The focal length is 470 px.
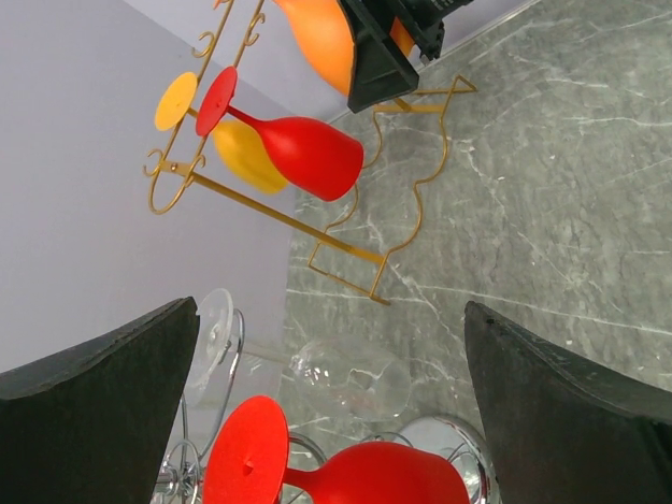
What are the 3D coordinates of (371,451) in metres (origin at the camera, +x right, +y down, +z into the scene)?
(0.024, 0.136, 0.314)

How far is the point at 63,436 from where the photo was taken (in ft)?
0.27

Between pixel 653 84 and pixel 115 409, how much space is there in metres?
0.60

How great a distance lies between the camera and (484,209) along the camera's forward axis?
0.60 meters

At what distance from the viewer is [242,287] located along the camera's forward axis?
792 millimetres

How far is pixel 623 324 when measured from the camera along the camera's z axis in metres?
0.44

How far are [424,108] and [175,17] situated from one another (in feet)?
1.45

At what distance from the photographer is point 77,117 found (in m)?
0.66

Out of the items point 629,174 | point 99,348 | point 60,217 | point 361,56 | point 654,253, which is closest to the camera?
point 99,348

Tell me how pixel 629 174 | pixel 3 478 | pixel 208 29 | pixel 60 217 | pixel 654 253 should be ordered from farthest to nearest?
pixel 208 29 > pixel 60 217 > pixel 629 174 > pixel 654 253 > pixel 3 478

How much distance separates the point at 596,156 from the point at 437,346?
29.1 cm

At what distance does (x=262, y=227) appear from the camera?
85.8cm

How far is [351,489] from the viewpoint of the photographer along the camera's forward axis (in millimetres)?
283

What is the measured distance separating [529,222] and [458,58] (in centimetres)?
32.6

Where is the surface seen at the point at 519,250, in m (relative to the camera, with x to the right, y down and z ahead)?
(0.219, -0.001, 0.546)

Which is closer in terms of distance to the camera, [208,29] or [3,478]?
[3,478]

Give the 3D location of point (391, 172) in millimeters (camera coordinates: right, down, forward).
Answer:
(91, -128, 750)

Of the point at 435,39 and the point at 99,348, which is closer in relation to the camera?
the point at 99,348

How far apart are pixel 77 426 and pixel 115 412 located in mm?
13

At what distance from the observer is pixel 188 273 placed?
728 mm

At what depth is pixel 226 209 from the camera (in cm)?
80.8

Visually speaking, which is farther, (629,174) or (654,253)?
(629,174)

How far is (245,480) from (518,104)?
1.864 feet
